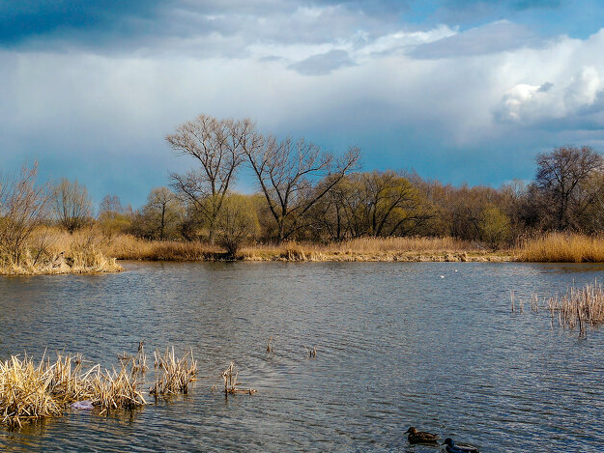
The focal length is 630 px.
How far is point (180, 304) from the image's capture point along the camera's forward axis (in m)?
22.9

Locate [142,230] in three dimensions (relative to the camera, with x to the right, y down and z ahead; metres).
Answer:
(-16.62, 0.40, 64.79)

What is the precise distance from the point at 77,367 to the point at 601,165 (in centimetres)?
6404

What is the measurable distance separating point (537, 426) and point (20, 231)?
33954 millimetres

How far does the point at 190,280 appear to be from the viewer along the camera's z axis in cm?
3312

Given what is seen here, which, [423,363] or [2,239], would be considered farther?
[2,239]

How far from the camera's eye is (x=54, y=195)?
3884 centimetres

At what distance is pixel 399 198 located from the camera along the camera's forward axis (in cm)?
6993

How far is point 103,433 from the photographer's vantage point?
863 cm

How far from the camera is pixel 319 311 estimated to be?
826 inches

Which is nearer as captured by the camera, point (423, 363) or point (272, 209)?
point (423, 363)

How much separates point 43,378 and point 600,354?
11542mm

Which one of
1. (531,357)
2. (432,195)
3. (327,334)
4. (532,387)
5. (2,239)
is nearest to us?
(532,387)

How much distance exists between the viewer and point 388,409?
9924 millimetres

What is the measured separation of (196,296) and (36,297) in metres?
6.25

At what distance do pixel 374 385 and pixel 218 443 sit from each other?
3.91 m

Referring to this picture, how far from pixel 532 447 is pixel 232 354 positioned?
24.1ft

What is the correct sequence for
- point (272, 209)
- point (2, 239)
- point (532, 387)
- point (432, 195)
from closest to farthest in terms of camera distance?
point (532, 387)
point (2, 239)
point (272, 209)
point (432, 195)

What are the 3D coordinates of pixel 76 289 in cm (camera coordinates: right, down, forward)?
(-1008, 281, 2781)

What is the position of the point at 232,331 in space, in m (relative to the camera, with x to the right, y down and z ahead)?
(-1.91, 2.86, 17.09)

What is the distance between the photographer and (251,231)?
54207 mm

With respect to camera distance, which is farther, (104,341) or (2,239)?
(2,239)

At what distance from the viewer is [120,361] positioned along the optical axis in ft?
42.3
